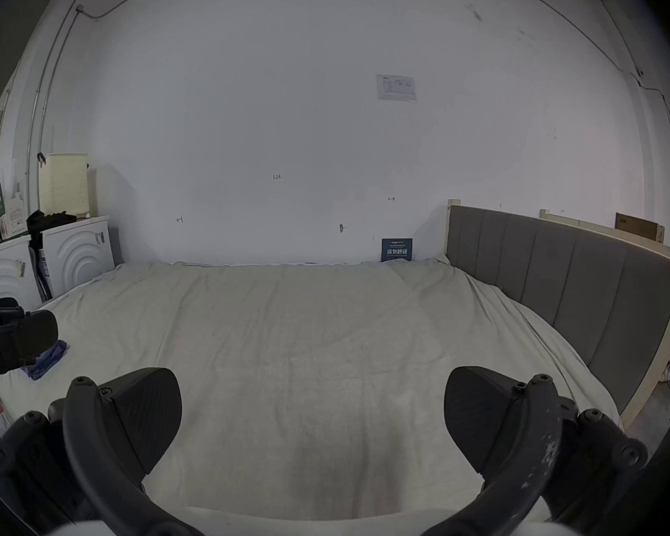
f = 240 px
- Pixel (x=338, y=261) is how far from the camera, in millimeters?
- 1281mm
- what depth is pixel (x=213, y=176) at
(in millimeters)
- 1126mm
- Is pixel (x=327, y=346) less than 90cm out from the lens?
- yes
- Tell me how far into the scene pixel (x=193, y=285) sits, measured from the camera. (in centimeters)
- 85.2cm
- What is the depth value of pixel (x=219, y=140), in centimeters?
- 106.6cm
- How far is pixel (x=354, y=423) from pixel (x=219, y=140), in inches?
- 54.3in
